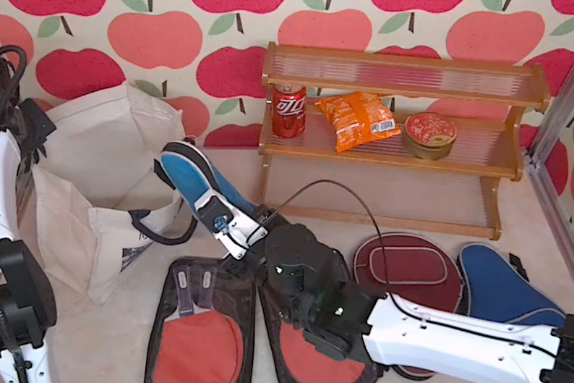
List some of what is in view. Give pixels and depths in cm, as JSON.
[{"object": "wooden two-tier shelf", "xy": [371, 110], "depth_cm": 101.4}, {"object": "red cola can", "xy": [288, 100], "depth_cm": 96.3}, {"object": "orange snack bag", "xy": [356, 119], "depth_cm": 100.7}]
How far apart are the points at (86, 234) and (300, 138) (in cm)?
44.4
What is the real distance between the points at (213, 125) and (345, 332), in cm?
75.1
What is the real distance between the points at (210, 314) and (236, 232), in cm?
35.7
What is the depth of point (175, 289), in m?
0.97
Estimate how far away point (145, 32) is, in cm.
104.0
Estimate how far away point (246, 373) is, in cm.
87.6
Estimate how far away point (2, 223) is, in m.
0.59
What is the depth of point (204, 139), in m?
1.26
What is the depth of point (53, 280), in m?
0.99
